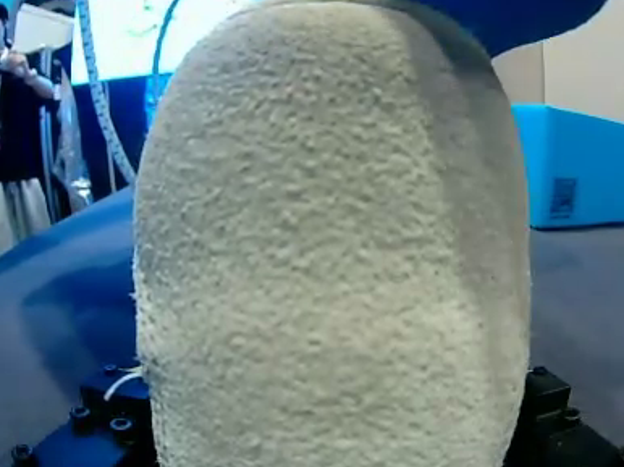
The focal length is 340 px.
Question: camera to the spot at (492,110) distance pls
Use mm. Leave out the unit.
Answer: 56

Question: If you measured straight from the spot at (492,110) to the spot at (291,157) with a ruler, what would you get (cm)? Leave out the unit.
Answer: 4.0

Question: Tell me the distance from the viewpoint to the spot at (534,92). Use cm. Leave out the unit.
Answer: 178.9

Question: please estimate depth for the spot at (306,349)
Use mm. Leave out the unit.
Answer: 48

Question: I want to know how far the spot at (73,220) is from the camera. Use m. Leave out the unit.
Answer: 0.424

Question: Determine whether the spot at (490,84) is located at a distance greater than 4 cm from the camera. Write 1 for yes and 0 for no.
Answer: 1

